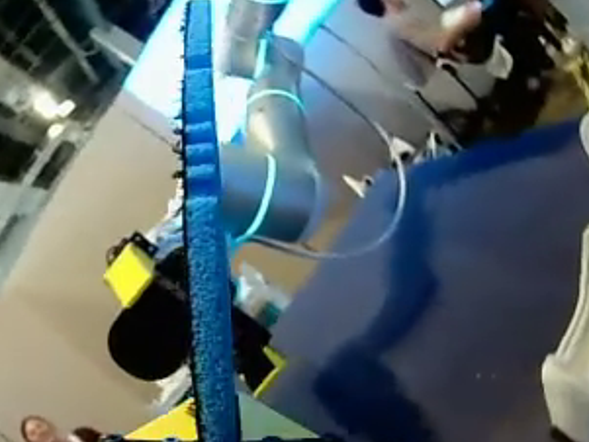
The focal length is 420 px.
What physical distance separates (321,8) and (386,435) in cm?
176.7

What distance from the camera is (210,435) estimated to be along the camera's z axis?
2.78 inches

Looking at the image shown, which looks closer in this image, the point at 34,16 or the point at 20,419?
the point at 20,419

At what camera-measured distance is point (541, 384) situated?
1.028ft

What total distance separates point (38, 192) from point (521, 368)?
7.188 metres

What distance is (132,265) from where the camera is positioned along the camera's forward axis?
0.698 ft

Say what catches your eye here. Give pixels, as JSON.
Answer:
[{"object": "insole", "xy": [206, 268]}]

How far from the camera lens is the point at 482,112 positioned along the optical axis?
2098 mm

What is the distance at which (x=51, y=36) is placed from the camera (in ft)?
15.595

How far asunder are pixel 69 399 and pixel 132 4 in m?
6.066

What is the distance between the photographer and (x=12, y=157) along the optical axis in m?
5.586

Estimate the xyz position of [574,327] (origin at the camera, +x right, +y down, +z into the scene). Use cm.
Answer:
(20.0, 7.0, 23.6)

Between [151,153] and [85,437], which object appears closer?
[85,437]

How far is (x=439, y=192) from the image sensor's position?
2.497 feet

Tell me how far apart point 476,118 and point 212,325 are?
2395 millimetres

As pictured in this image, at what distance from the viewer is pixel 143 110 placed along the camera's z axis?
2231 mm

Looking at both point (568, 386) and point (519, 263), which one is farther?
point (519, 263)

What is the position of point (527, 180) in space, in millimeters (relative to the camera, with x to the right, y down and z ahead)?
(340, -59, 530)
